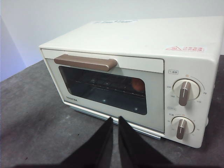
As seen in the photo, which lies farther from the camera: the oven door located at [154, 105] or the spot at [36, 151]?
The spot at [36, 151]
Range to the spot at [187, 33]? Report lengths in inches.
About 11 in
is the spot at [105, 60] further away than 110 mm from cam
Yes
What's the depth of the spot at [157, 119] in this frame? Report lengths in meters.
About 0.30 m
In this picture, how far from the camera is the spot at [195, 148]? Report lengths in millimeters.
About 314 mm
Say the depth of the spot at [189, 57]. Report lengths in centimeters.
About 21 cm
